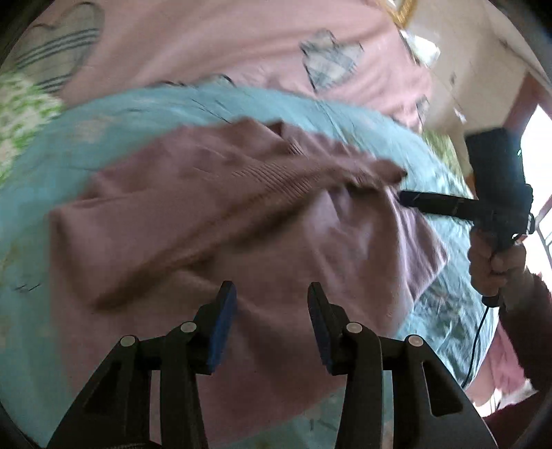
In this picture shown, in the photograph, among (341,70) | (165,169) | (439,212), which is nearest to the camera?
(439,212)

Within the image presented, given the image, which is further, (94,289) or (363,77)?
(363,77)

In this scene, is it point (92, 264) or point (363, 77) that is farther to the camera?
point (363, 77)

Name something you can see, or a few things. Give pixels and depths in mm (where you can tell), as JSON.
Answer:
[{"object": "mauve garment", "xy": [214, 214]}, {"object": "teal cloth", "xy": [114, 121], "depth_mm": 214}]

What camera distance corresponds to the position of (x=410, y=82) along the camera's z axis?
0.496m

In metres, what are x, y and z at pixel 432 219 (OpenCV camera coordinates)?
(0.309, -0.025, 0.326)

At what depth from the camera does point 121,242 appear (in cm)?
13.2

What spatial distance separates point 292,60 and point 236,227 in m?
0.406

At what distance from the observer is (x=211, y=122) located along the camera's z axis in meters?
0.267

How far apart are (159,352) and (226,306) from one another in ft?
0.126

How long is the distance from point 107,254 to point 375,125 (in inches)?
23.69

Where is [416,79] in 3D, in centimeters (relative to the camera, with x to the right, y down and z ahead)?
(53.6, -56.2, 49.4)

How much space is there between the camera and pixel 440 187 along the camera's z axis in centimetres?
43.8

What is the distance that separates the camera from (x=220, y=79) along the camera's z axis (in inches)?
12.72

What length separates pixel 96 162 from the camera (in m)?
0.185

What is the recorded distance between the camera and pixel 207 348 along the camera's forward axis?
66 mm

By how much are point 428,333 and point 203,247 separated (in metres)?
0.281

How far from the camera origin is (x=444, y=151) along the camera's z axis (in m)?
0.977
